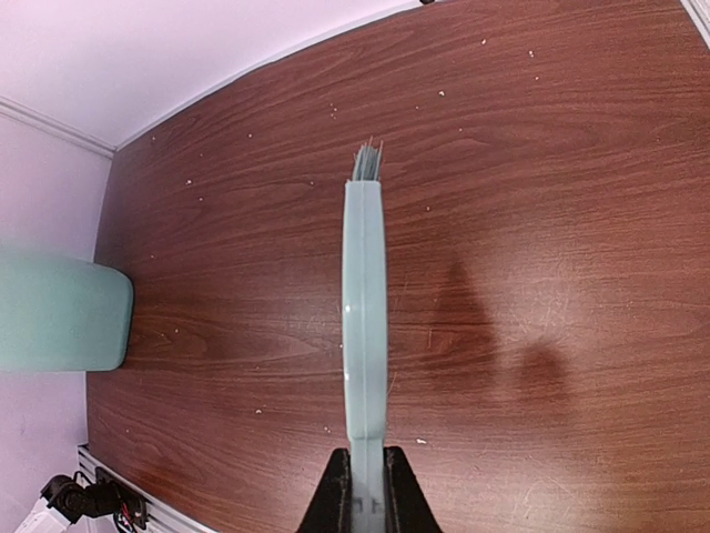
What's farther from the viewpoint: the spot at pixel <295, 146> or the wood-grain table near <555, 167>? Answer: the spot at pixel <295, 146>
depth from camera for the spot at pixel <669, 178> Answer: about 25.6 cm
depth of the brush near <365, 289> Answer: about 8.7 cm
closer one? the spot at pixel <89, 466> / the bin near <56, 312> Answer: the bin near <56, 312>
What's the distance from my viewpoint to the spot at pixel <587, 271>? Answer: about 28.3 cm
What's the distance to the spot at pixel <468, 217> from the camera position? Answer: about 34.3 cm
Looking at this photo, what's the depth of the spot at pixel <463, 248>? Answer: about 34.0 cm
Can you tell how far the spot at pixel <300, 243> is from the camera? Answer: about 42.6 cm
